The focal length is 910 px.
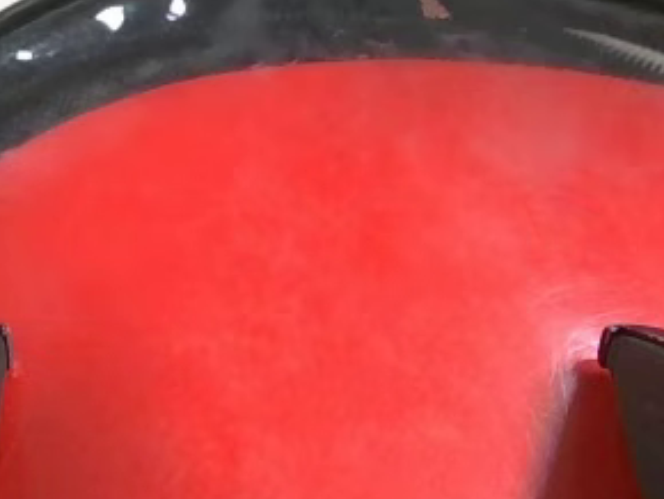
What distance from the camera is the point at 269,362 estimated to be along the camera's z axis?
0.11 metres

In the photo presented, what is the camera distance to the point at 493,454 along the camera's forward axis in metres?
0.10

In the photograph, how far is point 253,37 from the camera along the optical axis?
136 mm

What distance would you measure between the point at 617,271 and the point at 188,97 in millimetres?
62

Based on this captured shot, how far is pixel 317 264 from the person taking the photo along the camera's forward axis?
0.375 ft

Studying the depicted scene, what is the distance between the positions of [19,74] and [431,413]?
0.246ft

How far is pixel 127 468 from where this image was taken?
9.7 centimetres

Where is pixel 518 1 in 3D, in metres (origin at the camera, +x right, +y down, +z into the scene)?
(0.029, -0.039, 0.146)

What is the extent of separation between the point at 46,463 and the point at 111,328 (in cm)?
1.8

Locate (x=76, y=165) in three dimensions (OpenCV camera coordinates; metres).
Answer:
(-0.035, -0.011, 0.120)

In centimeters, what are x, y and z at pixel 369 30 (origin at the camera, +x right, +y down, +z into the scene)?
(0.5, -3.3, 13.9)

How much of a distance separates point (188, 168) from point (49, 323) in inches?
1.14

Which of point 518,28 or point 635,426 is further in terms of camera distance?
point 518,28

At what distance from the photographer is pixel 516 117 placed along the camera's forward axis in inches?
5.19

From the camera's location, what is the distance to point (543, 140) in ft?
0.43

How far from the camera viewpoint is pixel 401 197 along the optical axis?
0.399ft

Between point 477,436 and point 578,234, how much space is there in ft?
0.11

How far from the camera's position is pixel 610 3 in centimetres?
14.6
